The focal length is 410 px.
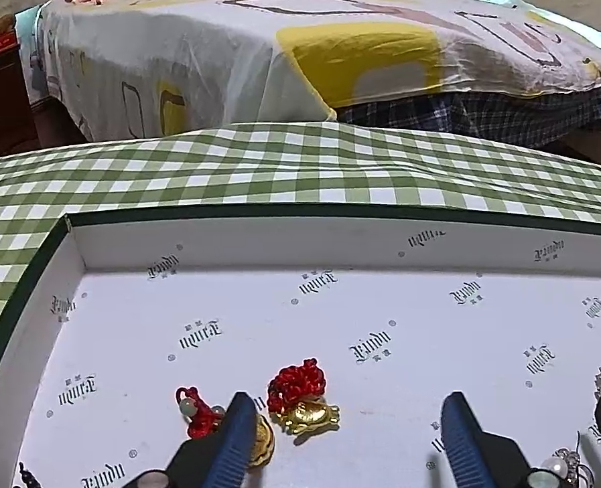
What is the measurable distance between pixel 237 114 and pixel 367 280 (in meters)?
0.269

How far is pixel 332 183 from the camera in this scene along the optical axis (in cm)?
24.9

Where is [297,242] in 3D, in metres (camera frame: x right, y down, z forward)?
(-0.001, -0.001, 0.193)

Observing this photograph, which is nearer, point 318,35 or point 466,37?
point 318,35

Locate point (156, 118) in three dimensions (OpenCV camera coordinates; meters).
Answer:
(-0.223, -0.196, 0.590)

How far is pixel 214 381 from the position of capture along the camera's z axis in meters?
0.153

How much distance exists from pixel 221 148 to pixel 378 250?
17.8 centimetres

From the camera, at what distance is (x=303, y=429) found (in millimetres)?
134

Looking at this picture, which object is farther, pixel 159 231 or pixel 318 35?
pixel 318 35

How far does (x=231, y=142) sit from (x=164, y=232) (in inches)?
6.28

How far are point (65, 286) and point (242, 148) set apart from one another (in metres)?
0.184

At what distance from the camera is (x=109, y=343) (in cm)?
16.6

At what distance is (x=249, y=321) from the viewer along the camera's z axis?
176 mm

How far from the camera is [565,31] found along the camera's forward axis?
1035 mm

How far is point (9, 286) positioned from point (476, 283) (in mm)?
260

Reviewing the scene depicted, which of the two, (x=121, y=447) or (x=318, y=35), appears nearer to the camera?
(x=121, y=447)

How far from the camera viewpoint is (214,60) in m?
0.414

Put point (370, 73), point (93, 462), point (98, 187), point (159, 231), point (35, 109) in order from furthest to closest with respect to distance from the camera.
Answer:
point (35, 109) → point (370, 73) → point (98, 187) → point (159, 231) → point (93, 462)

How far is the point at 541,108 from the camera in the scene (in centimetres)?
71.2

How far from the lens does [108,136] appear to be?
2.866 feet

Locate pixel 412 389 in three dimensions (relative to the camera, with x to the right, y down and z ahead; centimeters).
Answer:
(4.3, 5.6, 14.9)

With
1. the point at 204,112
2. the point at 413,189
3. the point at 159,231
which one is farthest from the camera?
the point at 204,112

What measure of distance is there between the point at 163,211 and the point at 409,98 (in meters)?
0.360
